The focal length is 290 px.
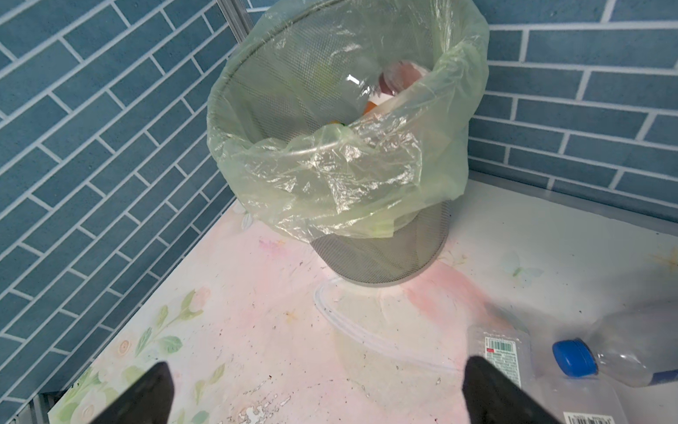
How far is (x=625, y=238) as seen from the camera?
39.5 centimetres

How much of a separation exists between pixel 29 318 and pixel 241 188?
0.548 meters

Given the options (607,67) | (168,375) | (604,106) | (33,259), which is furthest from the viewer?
(33,259)

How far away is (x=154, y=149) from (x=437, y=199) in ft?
1.803

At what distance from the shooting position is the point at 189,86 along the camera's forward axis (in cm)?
55.7

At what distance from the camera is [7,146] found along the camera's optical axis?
38.1cm

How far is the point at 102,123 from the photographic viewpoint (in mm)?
460

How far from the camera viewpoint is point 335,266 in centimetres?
43.8

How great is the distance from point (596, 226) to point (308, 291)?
400 millimetres

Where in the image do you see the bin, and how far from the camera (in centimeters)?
[342,185], 19.8 centimeters

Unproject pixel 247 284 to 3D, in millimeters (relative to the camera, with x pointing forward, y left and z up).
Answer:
(516, 165, -121)

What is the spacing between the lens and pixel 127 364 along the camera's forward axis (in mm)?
491

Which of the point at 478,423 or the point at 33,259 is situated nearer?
the point at 478,423

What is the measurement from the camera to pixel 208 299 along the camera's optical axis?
522mm

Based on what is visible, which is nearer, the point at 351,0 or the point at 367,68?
the point at 351,0

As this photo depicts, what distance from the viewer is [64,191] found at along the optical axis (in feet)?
1.470

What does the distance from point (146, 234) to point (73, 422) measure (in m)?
0.310

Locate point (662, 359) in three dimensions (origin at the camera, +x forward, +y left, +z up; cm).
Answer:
(28.3, -27.9, -11.9)
